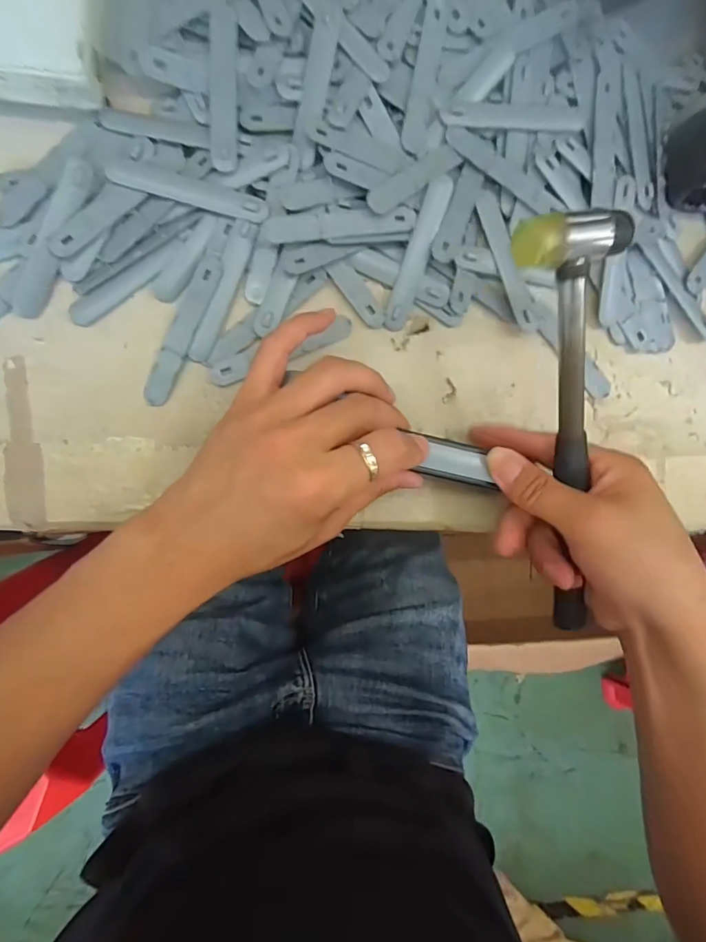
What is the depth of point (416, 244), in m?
0.30
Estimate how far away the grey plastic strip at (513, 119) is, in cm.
30.4
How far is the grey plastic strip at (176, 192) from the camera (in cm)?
28.4
